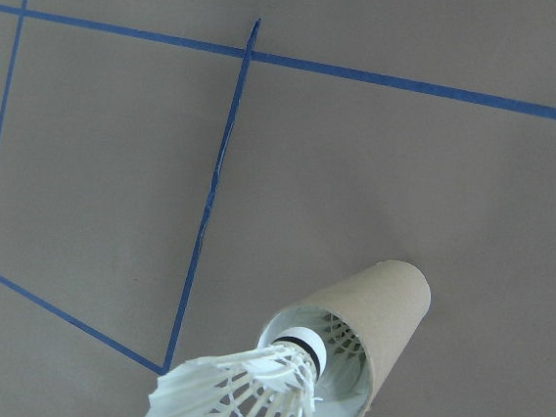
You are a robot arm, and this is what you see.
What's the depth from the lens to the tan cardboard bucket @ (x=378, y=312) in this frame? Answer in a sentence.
The z-distance from the camera to the tan cardboard bucket @ (x=378, y=312) is 29.1 centimetres.
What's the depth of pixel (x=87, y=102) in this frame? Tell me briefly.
The z-distance from the camera to pixel (x=87, y=102) is 61.9 centimetres.
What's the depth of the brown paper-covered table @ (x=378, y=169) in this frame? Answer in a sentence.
The z-distance from the camera to the brown paper-covered table @ (x=378, y=169) is 44.9 centimetres.
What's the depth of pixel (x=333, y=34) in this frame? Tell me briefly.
The z-distance from the camera to pixel (x=333, y=34) is 47.0 centimetres.
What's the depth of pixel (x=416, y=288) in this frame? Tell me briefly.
The z-distance from the camera to pixel (x=416, y=288) is 39.1 centimetres.
